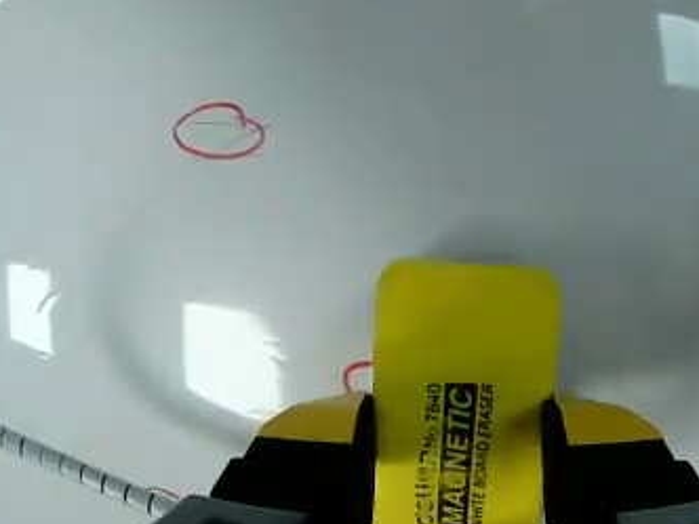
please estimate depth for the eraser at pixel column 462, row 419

About 9.8 centimetres

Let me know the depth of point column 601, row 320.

About 12.8 centimetres

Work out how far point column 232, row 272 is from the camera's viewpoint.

About 15.7 centimetres

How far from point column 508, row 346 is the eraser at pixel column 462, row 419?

About 2.1 centimetres

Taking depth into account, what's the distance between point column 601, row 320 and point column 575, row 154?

About 5.7 centimetres

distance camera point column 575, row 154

About 12.8 centimetres

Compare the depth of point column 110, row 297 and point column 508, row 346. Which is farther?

Point column 110, row 297

